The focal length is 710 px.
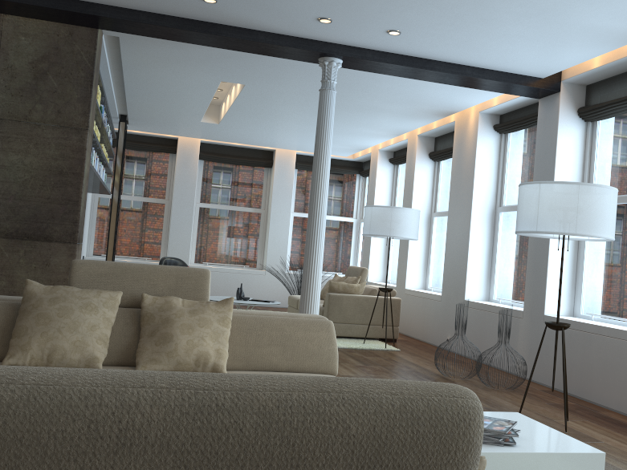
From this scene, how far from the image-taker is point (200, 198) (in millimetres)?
13635

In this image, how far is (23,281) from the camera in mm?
6212

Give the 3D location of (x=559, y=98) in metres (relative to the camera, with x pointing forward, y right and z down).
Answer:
(6.95, 2.45, -1.36)

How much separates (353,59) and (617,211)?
281cm

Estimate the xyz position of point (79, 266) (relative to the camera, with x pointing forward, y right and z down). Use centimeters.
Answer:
(409, -132, 18)

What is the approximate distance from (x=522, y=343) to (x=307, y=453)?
22.6ft

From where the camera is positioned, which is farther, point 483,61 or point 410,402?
point 483,61

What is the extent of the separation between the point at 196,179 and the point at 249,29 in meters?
7.25

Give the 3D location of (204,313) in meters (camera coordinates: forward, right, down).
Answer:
(4.02, -0.61, 0.44)

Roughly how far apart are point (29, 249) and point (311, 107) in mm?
4317

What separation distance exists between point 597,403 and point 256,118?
252 inches

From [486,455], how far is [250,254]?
10.6 meters

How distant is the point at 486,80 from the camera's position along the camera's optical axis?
680 centimetres

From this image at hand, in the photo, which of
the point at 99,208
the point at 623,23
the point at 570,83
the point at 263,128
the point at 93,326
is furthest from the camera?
the point at 99,208

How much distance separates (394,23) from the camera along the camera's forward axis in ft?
18.8

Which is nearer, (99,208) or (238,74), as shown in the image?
(238,74)

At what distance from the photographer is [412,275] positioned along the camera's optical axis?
1065 centimetres

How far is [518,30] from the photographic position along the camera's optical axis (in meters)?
5.60

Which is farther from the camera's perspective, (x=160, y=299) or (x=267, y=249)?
(x=267, y=249)

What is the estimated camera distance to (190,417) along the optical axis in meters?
0.75

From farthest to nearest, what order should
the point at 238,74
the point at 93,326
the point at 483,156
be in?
the point at 483,156 → the point at 238,74 → the point at 93,326

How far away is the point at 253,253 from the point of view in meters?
13.8

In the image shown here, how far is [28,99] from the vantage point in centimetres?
622
